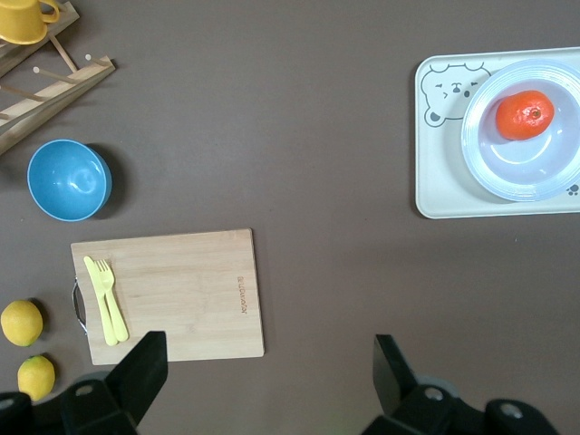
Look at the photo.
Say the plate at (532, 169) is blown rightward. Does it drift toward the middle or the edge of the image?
the edge
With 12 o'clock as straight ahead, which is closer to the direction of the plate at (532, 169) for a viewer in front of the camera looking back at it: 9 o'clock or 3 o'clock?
9 o'clock
